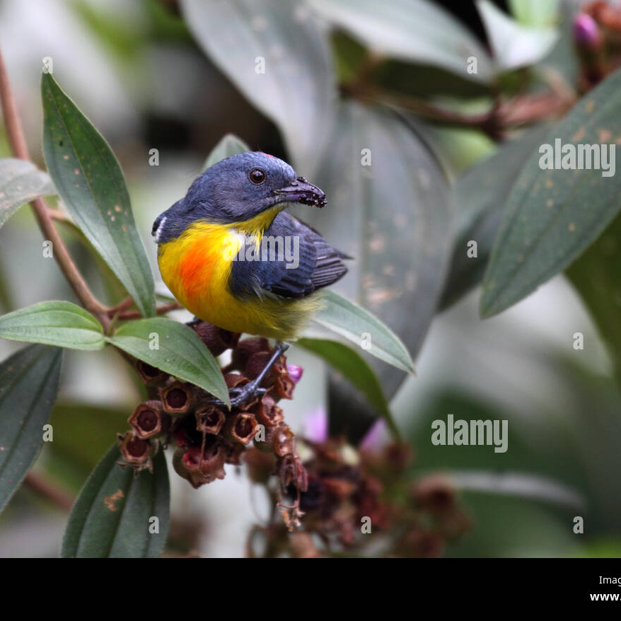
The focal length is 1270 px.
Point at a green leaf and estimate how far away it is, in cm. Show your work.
Location: (386, 226)
Edges: (370, 107), (397, 386)
Size in the image = sqrt((397 - 370)^2 + (386 - 107)^2) = 280 px
Actual size ≈ 9.2 cm
Distance = focal length * actual size / size in the image = 1270 * 9.2 / 280 = 41.7 cm
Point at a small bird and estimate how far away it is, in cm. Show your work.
Location: (246, 251)
Edges: (226, 159), (263, 389)
Size in the image = sqrt((263 - 226)^2 + (389 - 159)^2) = 233 px
Actual size ≈ 5.9 cm
Distance = focal length * actual size / size in the image = 1270 * 5.9 / 233 = 32.2 cm
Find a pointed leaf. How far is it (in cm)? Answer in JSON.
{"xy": [588, 194], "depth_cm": 36.6}
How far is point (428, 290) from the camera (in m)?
0.394
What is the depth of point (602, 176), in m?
0.368
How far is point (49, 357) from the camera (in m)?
0.350
